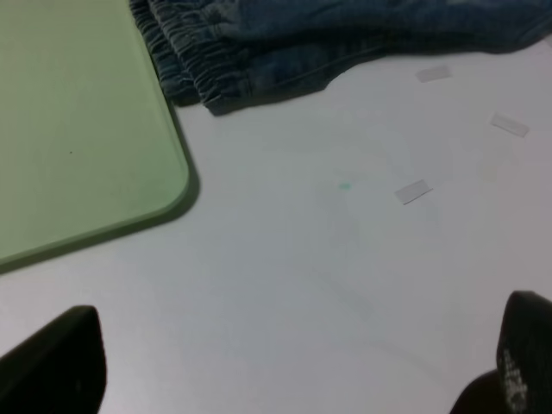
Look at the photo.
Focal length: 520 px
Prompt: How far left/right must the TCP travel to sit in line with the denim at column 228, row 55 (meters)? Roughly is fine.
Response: left 0.04

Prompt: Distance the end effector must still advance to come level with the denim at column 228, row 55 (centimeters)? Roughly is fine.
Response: 30

